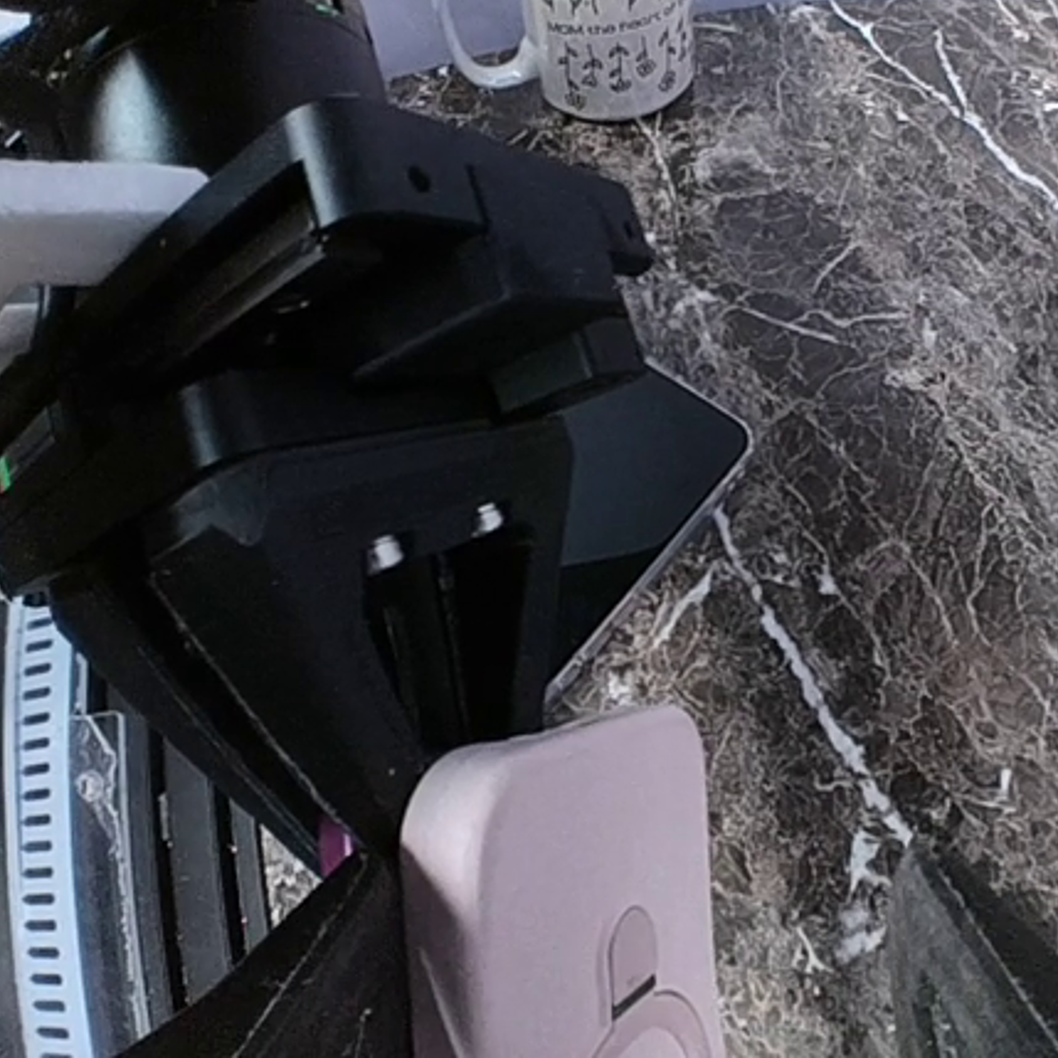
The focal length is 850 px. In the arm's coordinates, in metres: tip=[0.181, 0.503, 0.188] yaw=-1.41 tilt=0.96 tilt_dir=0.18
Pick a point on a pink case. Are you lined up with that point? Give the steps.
Pink case: at (553, 847)
Spot straight below the gripper: (658, 897)
Error right in the image ≈ -0.012 m
Error up in the image ≈ 0.007 m
Image right, in the arm's axes = (cos(yaw), sin(yaw)) = (cos(-1.41), sin(-1.41)) = (0.160, -0.987)
Image up, in the arm's axes = (-sin(yaw), cos(yaw)) = (0.987, 0.160)
Move = error right × image right + error up × image up = -0.012 × (0.160, -0.987) + 0.007 × (0.987, 0.160) = (0.005, 0.013) m
Target = tip + move = (0.181, 0.503) + (0.005, 0.013) = (0.186, 0.516) m
Distance to move = √(0.005² + 0.013²) = 0.014 m
Lined up (within 0.02 m)? 0.014 < 0.02, so yes
